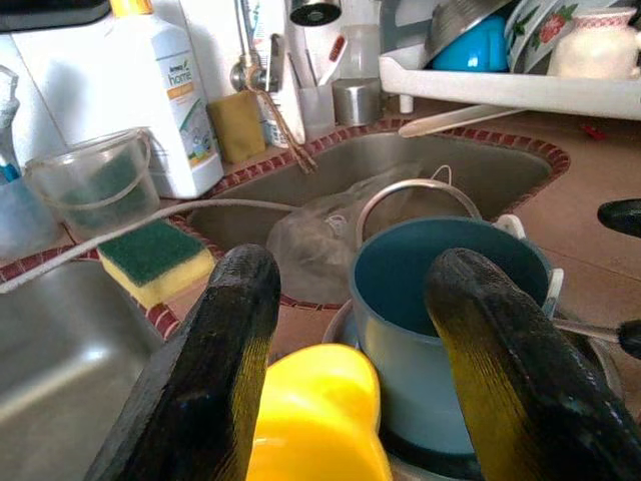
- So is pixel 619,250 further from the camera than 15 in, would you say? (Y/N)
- N
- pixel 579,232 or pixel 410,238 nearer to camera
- pixel 410,238
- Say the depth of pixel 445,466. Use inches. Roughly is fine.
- 7 in
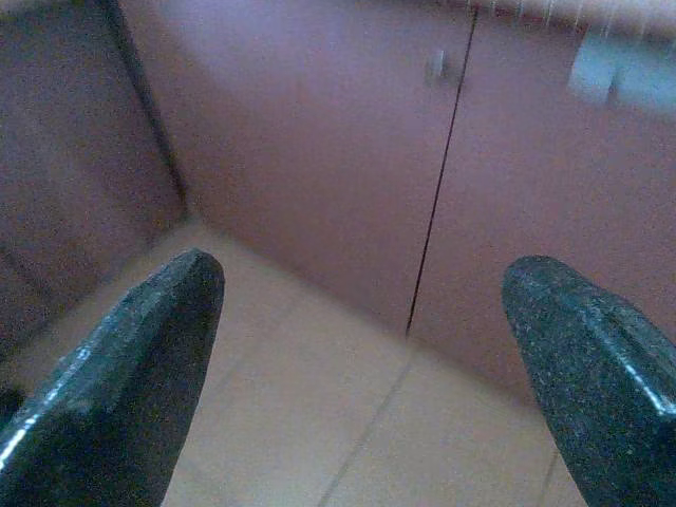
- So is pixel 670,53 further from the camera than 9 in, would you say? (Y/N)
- Y
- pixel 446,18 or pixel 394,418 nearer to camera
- pixel 446,18
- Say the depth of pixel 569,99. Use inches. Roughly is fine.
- 15 in
